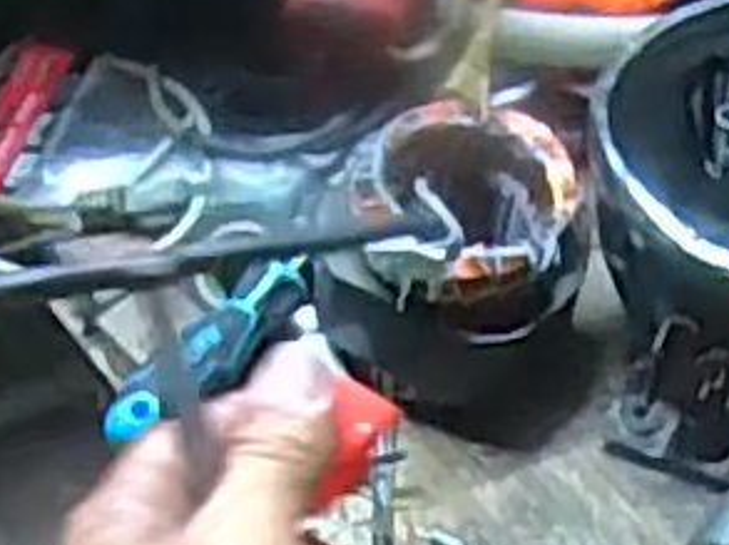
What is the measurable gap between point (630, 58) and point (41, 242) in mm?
294

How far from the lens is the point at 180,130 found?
77.7 cm

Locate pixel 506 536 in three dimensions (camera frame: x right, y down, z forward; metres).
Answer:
(0.060, 0.111, 0.651)

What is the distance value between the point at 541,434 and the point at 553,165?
11.8cm

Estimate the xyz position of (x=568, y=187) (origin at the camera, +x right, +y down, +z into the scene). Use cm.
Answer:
(8.7, -3.6, 66.6)

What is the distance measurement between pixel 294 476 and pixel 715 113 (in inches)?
16.15

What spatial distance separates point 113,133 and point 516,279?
253 millimetres

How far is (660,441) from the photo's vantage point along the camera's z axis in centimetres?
66.2

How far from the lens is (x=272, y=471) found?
0.367 meters

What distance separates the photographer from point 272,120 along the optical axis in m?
0.772

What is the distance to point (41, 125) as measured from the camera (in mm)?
793

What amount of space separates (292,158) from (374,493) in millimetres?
181

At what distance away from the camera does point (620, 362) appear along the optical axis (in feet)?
2.317

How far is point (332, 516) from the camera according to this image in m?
0.663

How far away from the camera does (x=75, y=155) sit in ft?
2.558

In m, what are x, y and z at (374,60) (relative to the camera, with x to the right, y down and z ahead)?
(0.005, -0.098, 0.742)

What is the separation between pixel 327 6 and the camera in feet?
2.431

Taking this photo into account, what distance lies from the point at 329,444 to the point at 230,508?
1.30 inches
